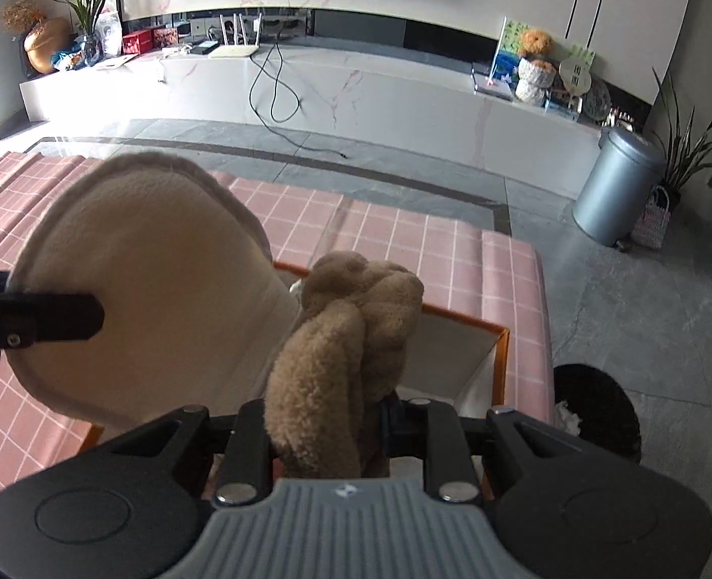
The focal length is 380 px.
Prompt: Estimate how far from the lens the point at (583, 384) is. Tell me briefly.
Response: Maybe 535 mm.

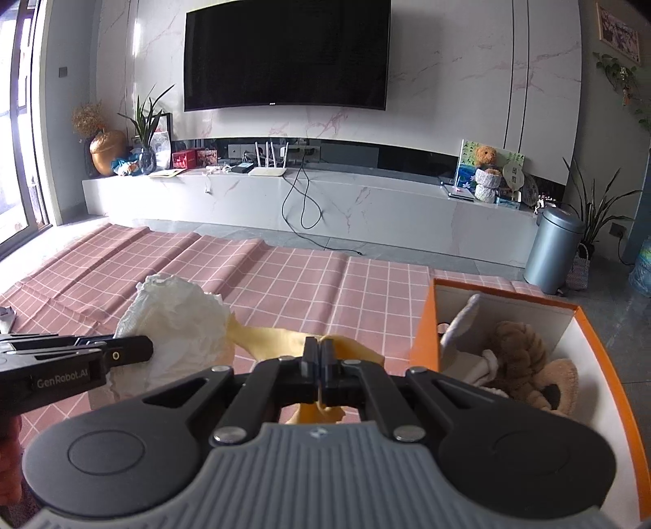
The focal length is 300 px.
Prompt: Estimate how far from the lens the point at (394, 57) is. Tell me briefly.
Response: Maybe 1243 mm.

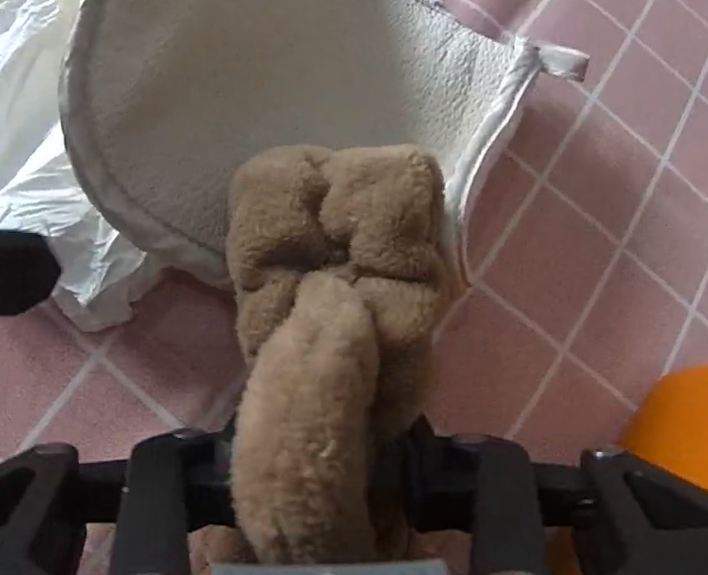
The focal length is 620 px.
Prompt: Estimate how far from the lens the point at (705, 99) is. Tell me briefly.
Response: Maybe 198 mm.

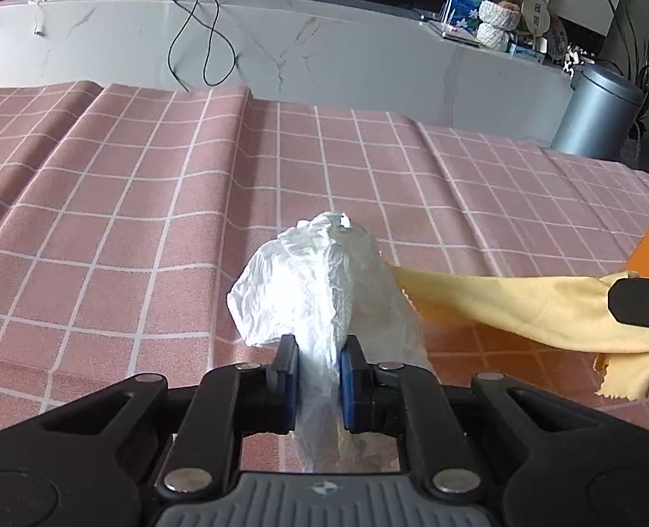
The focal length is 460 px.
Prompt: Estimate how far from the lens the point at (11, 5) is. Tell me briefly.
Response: Maybe 1012 mm.

